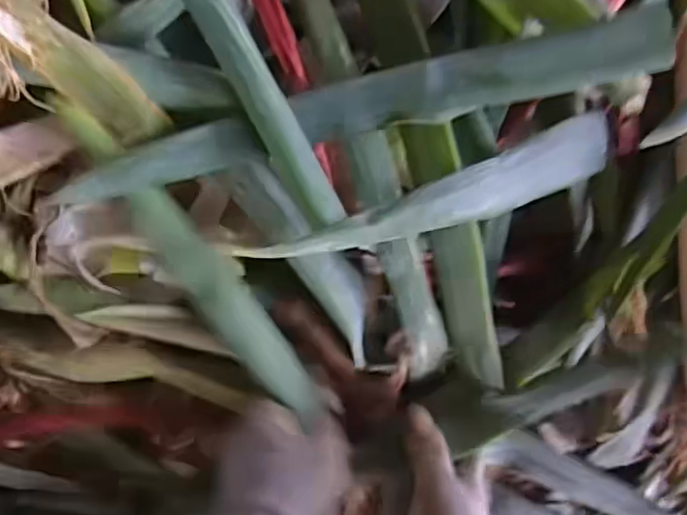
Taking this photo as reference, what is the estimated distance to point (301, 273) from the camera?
374 millimetres

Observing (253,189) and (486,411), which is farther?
(486,411)

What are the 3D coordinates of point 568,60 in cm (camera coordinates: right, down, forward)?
(11.7, -10.2, 33.7)

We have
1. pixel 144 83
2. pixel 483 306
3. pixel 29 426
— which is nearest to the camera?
pixel 144 83

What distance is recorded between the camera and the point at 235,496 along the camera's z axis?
34.4 centimetres

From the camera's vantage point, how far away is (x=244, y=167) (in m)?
0.363

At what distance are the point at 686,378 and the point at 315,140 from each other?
31.3cm

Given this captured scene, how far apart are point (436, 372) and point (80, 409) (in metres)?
0.254

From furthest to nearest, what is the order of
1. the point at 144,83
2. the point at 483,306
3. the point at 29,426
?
the point at 29,426, the point at 483,306, the point at 144,83

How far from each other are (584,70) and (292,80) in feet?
0.516

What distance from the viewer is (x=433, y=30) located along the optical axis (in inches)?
15.41

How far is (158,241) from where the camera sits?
371 millimetres

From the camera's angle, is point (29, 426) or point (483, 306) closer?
point (483, 306)

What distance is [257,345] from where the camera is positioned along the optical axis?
0.379 meters

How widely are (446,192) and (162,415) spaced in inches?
9.97

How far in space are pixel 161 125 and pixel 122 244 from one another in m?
0.078

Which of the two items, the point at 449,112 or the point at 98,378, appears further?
the point at 98,378

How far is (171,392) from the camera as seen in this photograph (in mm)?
441

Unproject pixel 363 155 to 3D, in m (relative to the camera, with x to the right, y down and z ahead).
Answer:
(0.011, -0.059, 0.367)

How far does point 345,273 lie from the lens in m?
0.392

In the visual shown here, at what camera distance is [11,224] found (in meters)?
0.368

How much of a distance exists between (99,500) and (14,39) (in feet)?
1.050

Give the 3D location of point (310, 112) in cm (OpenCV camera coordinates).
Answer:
(-1.9, -8.1, 36.0)
